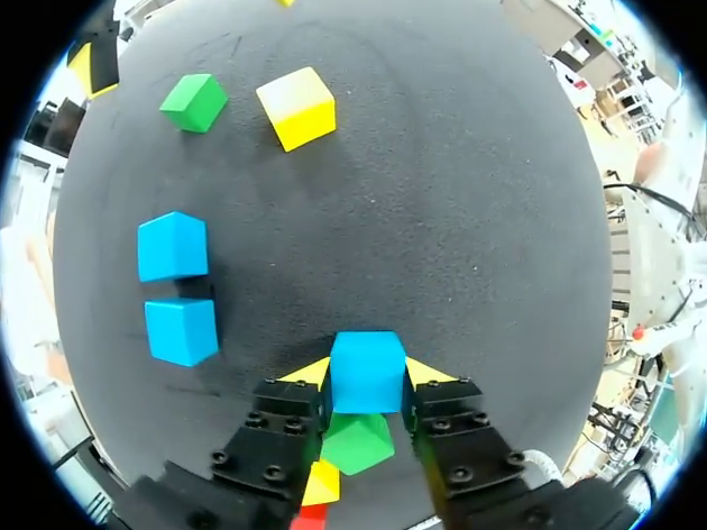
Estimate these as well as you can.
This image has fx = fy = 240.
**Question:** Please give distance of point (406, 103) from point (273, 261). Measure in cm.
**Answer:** Best guess: 12.2 cm.

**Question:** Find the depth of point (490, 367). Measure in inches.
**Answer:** Close to 4.7 in.

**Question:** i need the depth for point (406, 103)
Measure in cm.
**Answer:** Estimated at 11.9 cm.

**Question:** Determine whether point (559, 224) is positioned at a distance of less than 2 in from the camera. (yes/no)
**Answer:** no

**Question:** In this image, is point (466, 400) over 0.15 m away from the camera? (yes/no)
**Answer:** no

